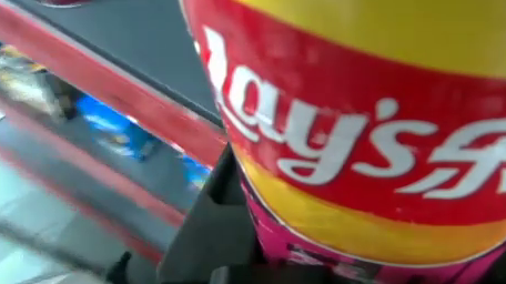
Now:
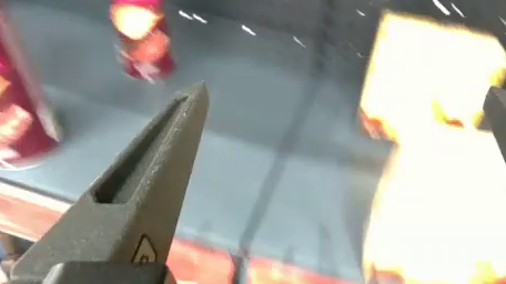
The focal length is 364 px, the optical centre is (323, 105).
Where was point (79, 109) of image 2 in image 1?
out of view
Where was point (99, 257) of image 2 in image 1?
on the gripper
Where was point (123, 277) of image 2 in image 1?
on the gripper
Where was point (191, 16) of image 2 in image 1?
out of view
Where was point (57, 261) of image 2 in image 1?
on the gripper
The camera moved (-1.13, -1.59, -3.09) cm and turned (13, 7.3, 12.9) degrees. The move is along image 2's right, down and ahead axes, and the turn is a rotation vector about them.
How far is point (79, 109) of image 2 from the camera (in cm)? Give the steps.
Same point in image 1: out of view, so can't triangulate
Depth by eye ≈ 41.1 cm
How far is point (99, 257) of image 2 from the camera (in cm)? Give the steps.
Same point in image 1: it moves with the camera, so can't triangulate
Depth by eye ≈ 6.4 cm
